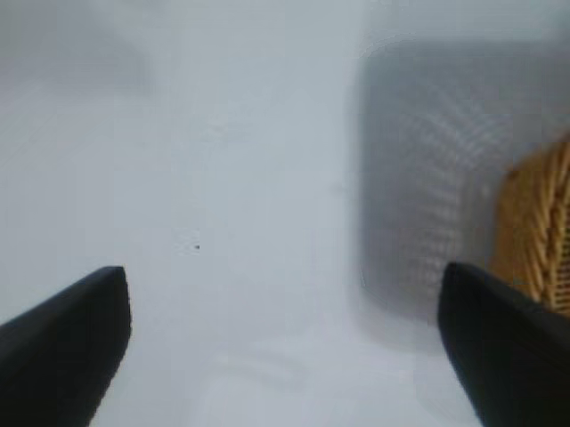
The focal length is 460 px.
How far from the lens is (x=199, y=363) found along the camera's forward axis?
30.3 centimetres

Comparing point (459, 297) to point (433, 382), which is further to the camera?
point (433, 382)

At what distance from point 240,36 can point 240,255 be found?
12.9 centimetres

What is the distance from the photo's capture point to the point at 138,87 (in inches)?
10.60

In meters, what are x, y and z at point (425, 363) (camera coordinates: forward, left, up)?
(0.305, -0.091, -0.105)

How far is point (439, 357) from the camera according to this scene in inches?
12.13

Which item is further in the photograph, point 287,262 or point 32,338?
point 287,262

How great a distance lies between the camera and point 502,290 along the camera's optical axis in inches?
4.07

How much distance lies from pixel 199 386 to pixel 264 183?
141mm

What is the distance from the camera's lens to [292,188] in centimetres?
28.1

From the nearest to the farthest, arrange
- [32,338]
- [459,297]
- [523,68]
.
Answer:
[32,338] < [459,297] < [523,68]

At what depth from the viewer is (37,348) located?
8.4 centimetres

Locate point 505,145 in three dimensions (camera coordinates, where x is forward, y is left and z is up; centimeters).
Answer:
(27.9, -13.1, 3.3)

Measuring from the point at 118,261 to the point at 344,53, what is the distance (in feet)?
0.603

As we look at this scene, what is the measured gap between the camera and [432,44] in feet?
0.871

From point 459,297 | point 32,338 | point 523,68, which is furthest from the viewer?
point 523,68

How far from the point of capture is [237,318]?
297mm

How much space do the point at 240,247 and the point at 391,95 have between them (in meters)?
0.128

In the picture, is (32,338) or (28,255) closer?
(32,338)

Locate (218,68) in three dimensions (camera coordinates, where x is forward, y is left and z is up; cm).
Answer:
(26.7, 3.8, 7.6)

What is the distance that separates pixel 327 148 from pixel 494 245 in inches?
4.77

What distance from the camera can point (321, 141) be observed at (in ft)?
0.906

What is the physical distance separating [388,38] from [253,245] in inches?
5.67
